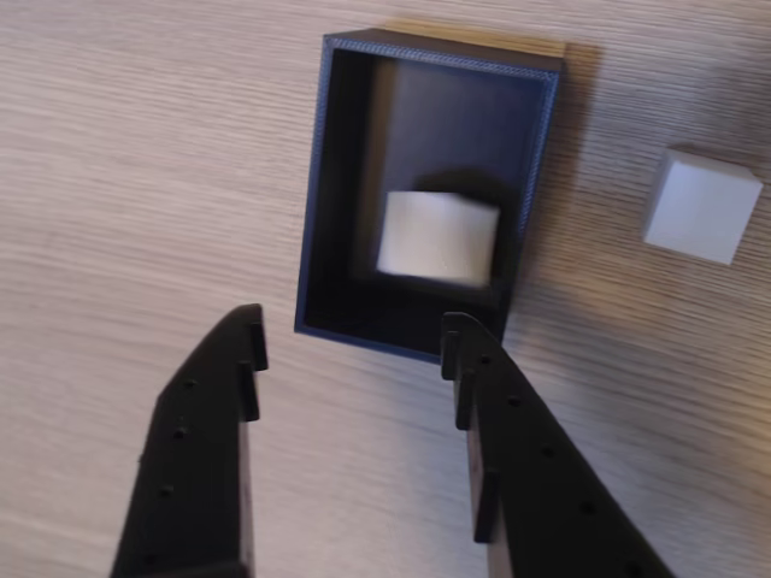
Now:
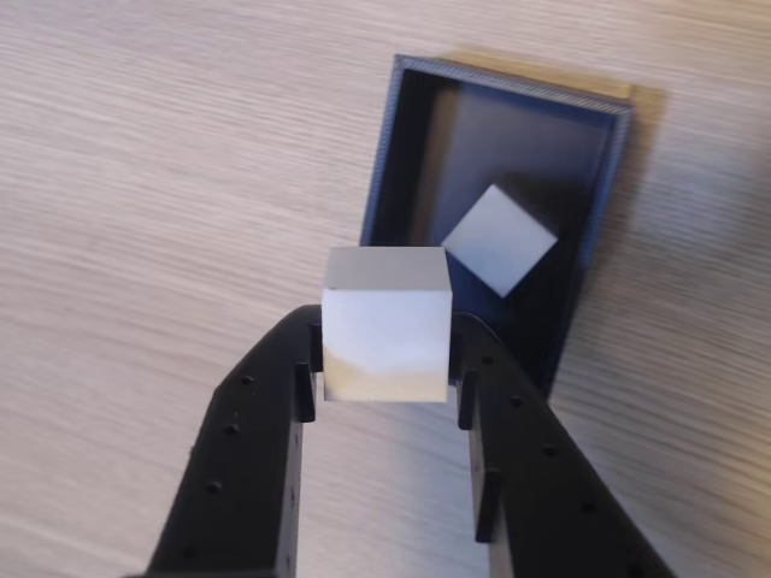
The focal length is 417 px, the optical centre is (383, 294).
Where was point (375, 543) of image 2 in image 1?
[355, 508]
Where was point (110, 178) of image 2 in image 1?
[60, 174]
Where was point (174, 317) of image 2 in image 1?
[138, 308]
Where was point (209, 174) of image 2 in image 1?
[157, 161]
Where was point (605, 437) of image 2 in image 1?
[561, 390]
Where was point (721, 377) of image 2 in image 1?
[667, 325]
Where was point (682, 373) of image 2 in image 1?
[630, 324]
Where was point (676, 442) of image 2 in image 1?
[629, 390]
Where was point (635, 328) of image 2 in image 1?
[584, 284]
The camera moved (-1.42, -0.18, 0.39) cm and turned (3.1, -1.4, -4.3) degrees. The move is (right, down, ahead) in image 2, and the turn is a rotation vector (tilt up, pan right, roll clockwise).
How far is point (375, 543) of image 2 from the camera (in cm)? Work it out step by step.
In image 1: (355, 508)
Lens distortion: small
Without the rotation = (355, 508) rotated by (-3.1, 1.4, 4.3) degrees = (347, 534)
Shift in x = 347 - 375 = -28 px
Pixels from centre = 347 - 383 = -36 px
Depth = (focal length * move right - pixels from centre * move ahead) / shift = (417 * (-1.42) - (-36) * 0.39) / (-28) = (-592.14 - (-14.04)) / (-28) = -578.1 / (-28) = 20.6 cm
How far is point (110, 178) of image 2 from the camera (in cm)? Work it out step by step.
In image 1: (60, 174)
Lens distortion: small
Without the rotation = (60, 174) rotated by (-3.1, 1.4, 4.3) degrees = (89, 177)
Shift in x = 89 - 110 = -21 px
Pixels from centre = 89 - 383 = -294 px
Depth = (focal length * move right - pixels from centre * move ahead) / shift = (417 * (-1.42) - (-294) * 0.39) / (-21) = (-592.14 - (-114.66)) / (-21) = -477.48 / (-21) = 22.7 cm
